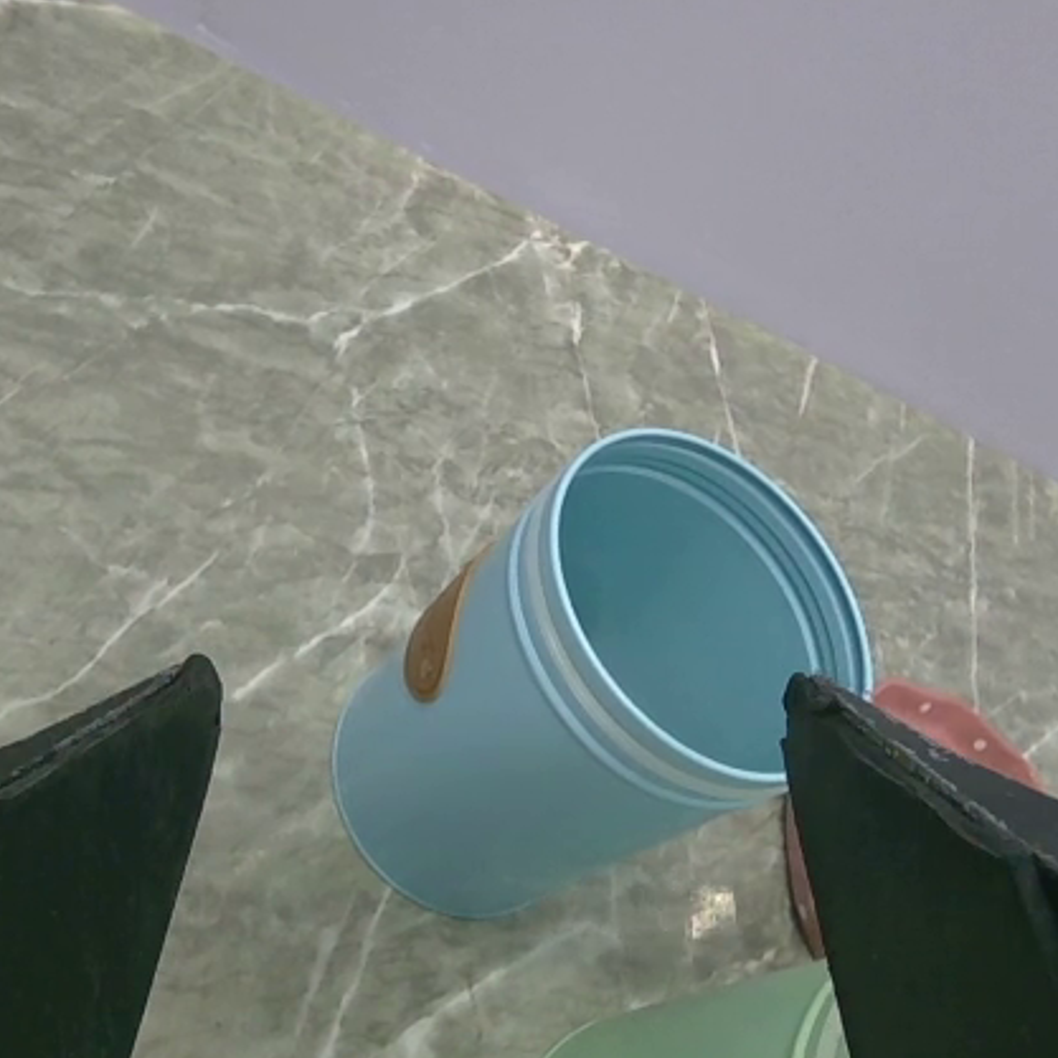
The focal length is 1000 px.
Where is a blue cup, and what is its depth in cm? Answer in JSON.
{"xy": [577, 706], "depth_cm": 24.1}
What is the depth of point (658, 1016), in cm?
30.2
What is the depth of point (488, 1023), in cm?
33.8
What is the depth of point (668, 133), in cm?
53.9
